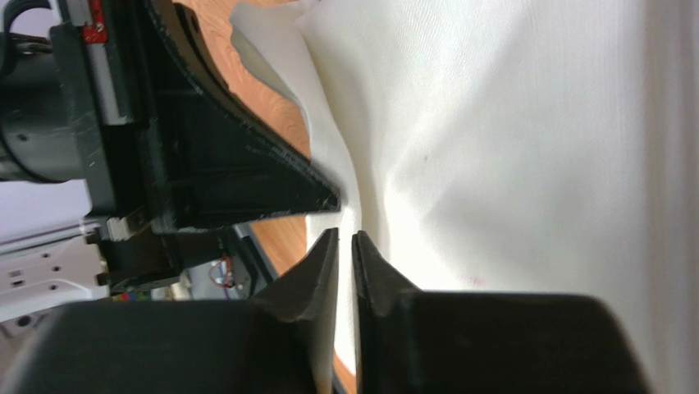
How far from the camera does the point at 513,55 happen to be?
0.410 ft

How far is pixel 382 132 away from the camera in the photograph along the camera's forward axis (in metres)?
0.190

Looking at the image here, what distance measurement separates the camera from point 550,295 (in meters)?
0.034

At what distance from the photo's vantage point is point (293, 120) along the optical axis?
0.870 feet

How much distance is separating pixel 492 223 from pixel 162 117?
14.5 cm

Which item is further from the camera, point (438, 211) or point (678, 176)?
point (438, 211)

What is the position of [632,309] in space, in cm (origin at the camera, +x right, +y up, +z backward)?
(9.3, -3.8, -11.4)

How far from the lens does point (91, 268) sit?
14.52 inches

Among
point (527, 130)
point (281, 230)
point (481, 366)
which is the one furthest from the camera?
point (281, 230)

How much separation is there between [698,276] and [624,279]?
0.058ft

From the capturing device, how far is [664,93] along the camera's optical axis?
0.096 m

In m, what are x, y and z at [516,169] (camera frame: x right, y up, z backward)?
(0.066, 0.010, -0.135)

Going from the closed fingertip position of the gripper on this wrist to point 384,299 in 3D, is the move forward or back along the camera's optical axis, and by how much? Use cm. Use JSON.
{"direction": "back", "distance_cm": 7.3}

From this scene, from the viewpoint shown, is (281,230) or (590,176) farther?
(281,230)

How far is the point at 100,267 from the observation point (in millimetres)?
374

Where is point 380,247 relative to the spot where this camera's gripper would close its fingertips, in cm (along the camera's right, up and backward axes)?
(2.2, -1.5, -6.7)

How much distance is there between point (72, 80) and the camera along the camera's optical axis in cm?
12.4

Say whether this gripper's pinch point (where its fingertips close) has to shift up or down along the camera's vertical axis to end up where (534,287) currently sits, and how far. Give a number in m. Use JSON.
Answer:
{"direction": "down", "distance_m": 0.019}

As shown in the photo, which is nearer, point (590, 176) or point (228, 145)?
point (590, 176)

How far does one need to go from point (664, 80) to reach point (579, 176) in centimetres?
3.4

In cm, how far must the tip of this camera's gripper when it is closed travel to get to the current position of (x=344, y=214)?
4.0

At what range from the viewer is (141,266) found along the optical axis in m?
0.396

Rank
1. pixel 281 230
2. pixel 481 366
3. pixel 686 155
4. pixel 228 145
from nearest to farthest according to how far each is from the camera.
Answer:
pixel 481 366 < pixel 686 155 < pixel 228 145 < pixel 281 230

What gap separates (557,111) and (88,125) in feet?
0.546

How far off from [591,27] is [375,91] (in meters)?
0.100

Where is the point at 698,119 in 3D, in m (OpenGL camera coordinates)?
(0.092, 0.020, -0.092)

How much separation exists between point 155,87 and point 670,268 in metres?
0.187
